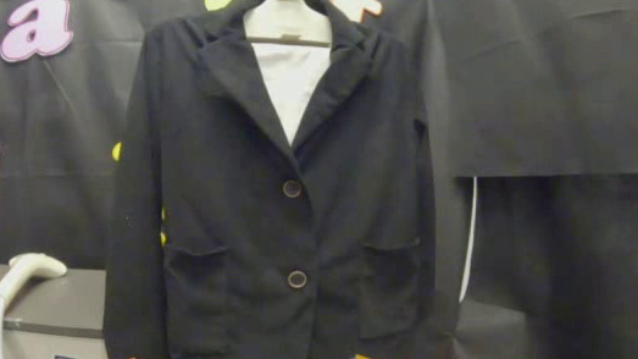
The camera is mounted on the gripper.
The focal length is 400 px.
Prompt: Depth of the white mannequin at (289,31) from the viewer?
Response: about 0.536 m

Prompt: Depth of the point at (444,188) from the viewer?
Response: about 1.099 m

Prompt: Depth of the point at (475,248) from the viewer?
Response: about 1.075 m

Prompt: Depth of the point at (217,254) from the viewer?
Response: about 0.424 m

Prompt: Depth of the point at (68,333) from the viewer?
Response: about 0.391 m

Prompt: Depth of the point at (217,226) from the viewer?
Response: about 0.433 m

